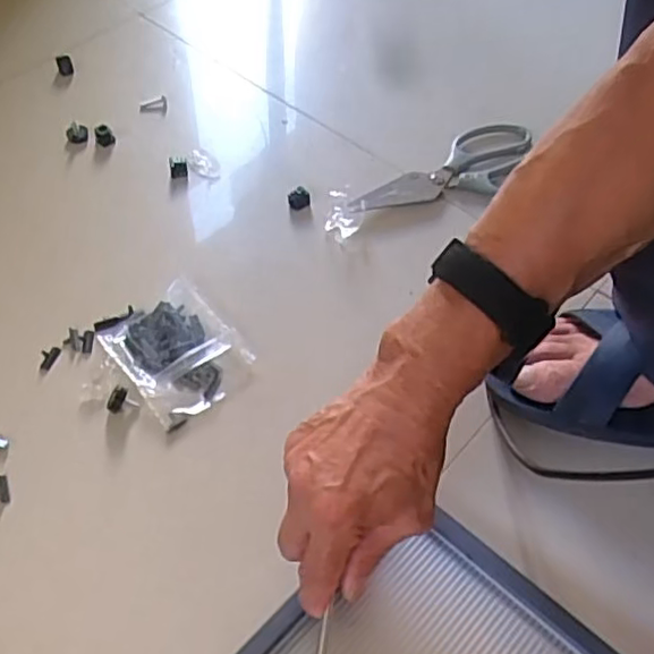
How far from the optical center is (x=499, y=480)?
490 mm

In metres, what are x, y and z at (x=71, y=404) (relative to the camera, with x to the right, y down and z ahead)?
(-0.186, 0.055, 0.510)

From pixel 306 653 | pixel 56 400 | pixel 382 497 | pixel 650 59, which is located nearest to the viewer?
pixel 650 59

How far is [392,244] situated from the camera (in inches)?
23.82

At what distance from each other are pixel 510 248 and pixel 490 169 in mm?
325

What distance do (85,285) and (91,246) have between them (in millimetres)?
45

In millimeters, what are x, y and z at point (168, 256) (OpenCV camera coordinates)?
(-135, -60, 585)

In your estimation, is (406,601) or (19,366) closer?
(406,601)

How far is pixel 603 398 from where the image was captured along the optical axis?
47.5cm

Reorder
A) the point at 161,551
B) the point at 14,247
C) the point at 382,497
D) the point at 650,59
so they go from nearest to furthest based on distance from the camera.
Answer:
the point at 650,59
the point at 382,497
the point at 161,551
the point at 14,247

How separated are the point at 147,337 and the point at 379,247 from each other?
0.208 metres

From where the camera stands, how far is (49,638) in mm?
423

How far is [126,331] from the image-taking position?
21.26 inches

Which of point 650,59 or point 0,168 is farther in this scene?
point 0,168

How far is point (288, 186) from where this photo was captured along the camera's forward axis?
63.1 centimetres

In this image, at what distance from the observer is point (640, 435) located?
48.4 cm

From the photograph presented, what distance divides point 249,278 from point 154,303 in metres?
0.079

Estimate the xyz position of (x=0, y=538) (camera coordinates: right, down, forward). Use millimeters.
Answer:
(-209, 134, 452)

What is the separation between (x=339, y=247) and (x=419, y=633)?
0.306m

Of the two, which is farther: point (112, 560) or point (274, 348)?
point (274, 348)

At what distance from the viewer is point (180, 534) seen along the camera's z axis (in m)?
0.465

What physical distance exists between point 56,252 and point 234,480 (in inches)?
10.23

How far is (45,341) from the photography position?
537 mm
